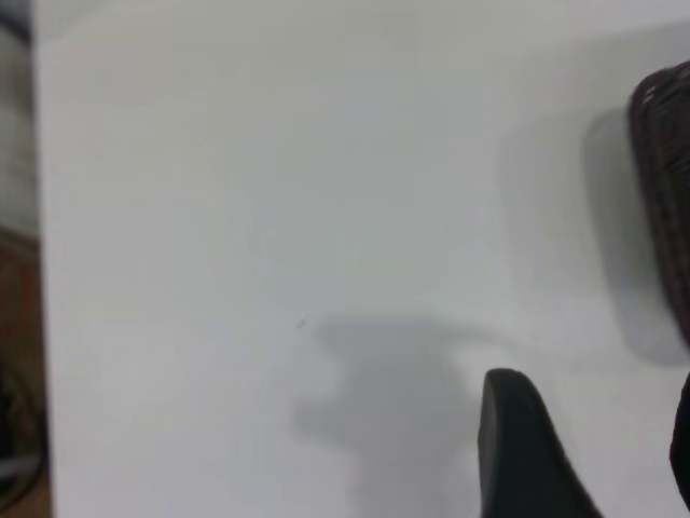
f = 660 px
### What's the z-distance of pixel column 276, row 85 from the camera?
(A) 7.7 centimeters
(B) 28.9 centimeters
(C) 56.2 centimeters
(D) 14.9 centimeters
C

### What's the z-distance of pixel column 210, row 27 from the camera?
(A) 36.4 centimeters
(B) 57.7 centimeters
B

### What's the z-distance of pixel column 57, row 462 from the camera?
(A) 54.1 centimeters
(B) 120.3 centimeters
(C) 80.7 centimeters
A

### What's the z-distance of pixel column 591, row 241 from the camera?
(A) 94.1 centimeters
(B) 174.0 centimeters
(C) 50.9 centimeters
C

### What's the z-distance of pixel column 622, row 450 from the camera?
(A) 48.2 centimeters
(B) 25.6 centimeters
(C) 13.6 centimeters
A

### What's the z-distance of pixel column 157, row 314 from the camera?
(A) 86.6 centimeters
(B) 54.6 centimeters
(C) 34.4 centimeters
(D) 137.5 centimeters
B

